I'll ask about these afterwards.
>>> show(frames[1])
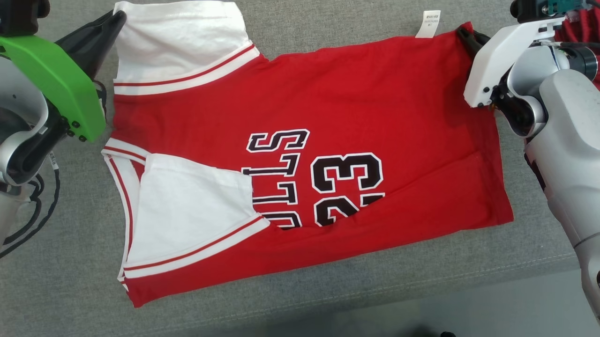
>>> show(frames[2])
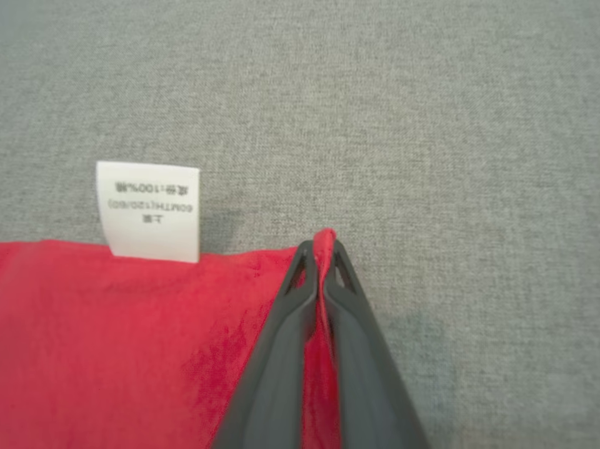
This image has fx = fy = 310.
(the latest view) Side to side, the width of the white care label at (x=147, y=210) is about 28 mm.
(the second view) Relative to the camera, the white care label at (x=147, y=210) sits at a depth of 89 mm.
